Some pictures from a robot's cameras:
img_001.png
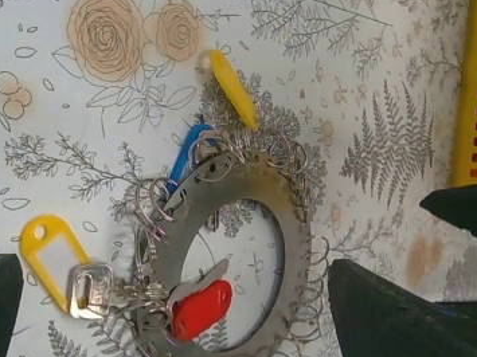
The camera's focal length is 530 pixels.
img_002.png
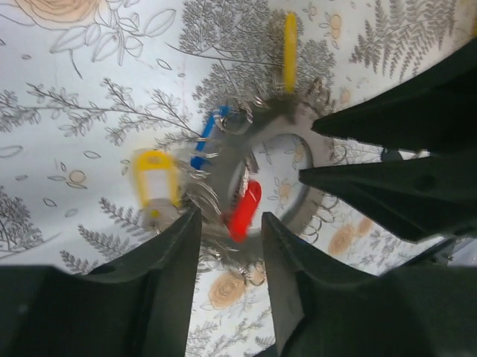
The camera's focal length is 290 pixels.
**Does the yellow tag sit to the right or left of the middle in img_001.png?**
left

